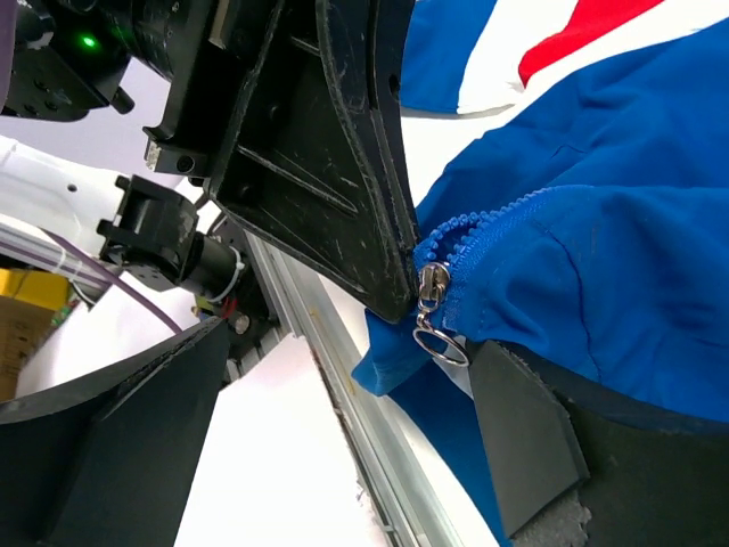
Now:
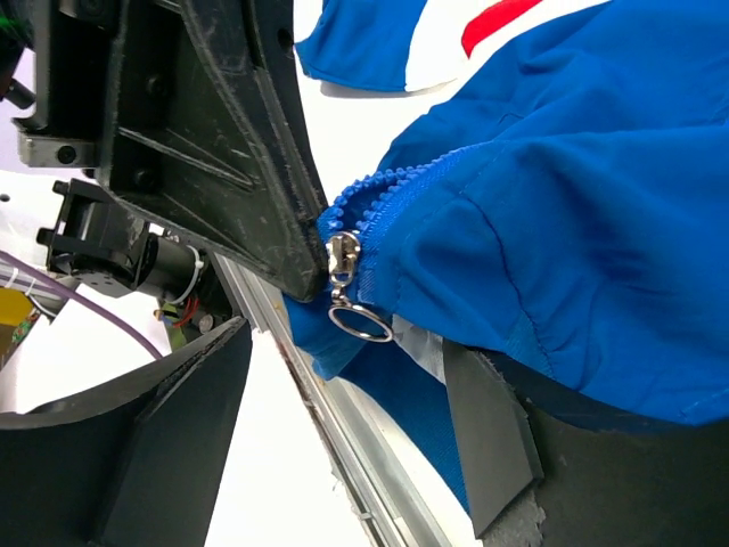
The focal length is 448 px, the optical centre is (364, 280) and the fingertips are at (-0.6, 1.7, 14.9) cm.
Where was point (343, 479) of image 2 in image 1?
[368, 489]
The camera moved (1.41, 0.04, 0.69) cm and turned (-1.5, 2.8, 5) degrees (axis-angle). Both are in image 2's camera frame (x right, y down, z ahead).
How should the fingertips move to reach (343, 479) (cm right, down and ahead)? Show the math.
In image 1: (368, 489)
Lens distortion: small
Corrected for the turn = (368, 489) rotated by (1.5, -2.8, -5) degrees = (364, 475)
Disparity in x = 364 - 343 = 21 px
Pixels from centre = 364 - 364 = 0 px
Depth = (focal length × move right - pixels from centre × move ahead) / disparity = (448 × 1.41 - 0 × 0.69) / 21 = (631.68 - 0) / 21 = 631.68 / 21 = 30.1 cm
Right of the camera ≈ -1.5 cm
Down from the camera ≈ 13.5 cm
Offset = (right, down, depth) - fingertips = (-1.5, 13.5, 30.1) - (-0.6, 1.7, 14.9) = (-0.9, 11.8, 15.2) cm
Is that point where the fingertips would close? no
